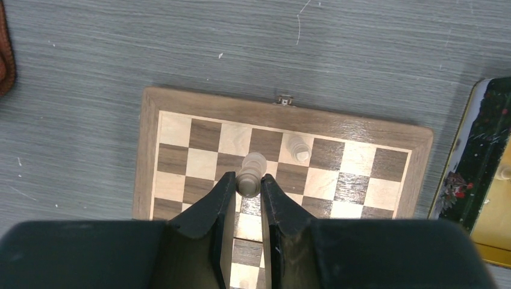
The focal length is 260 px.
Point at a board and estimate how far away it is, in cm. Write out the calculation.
Location: (357, 180)
Endpoints: (138, 152), (422, 176)
Span in pixels = sqrt((422 - 138)^2 + (176 - 152)^2) = 285 px
Actual span: about 28.7 cm
Depth = focal length * actual span / span in pixels = 260 * 28.7 / 285 = 26.2 cm
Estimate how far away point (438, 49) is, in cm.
25.7
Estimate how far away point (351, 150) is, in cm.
25.4
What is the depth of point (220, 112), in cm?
25.8
